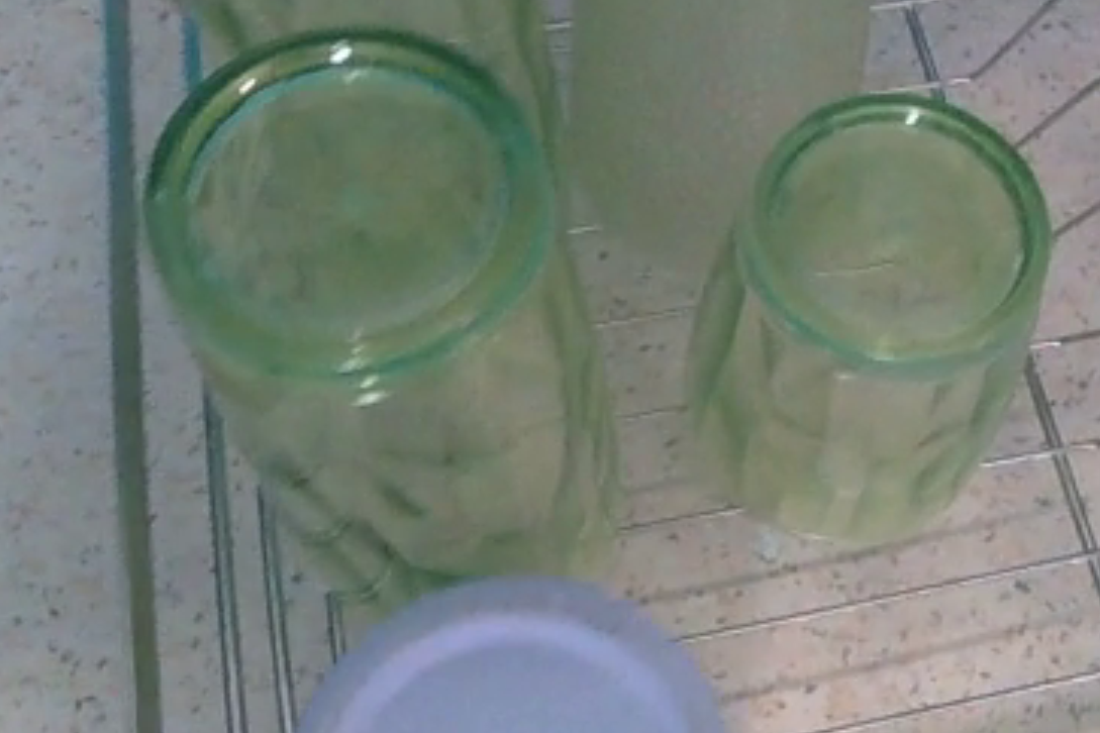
the translucent green cup at pixel 865,322 width, estimated (inches)	2.6
object length the translucent green cup at pixel 865,322 (inches)	4.1
